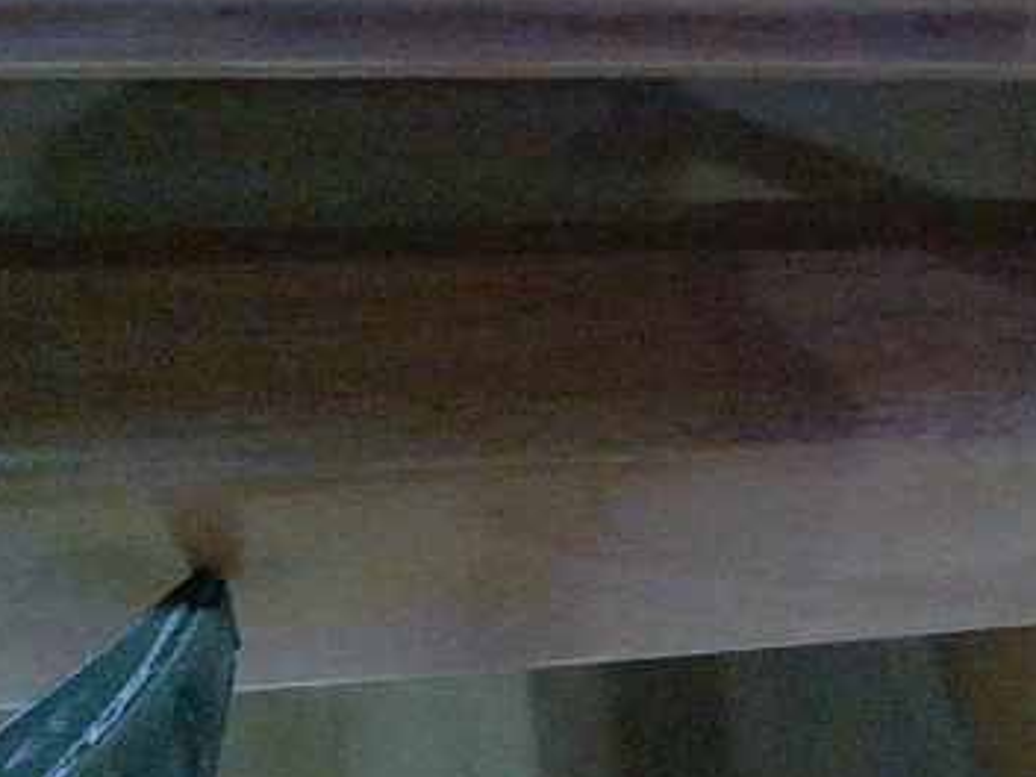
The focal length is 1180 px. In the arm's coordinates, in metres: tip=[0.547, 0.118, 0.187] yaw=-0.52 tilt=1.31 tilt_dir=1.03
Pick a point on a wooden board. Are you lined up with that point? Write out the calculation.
Wooden board: at (548, 460)
Spot straight below the gripper: (690, 621)
Error right in the image ≈ -0.013 m
Error up in the image ≈ 0.006 m
Image right, in the arm's axes = (cos(yaw), sin(yaw)) = (cos(-0.52), sin(-0.52)) = (0.868, -0.497)
Image up, in the arm's axes = (-sin(yaw), cos(yaw)) = (0.497, 0.868)
Move = error right · image right + error up · image up = -0.013 · (0.868, -0.497) + 0.006 · (0.497, 0.868) = (-0.008, 0.012) m
Goal = tip + move = (0.547, 0.118) + (-0.008, 0.012) = (0.539, 0.130) m
Distance to move = √((-0.008)² + 0.012²) = 0.014 m
Lined up (within 0.02 m)? 0.014 < 0.02, so yes
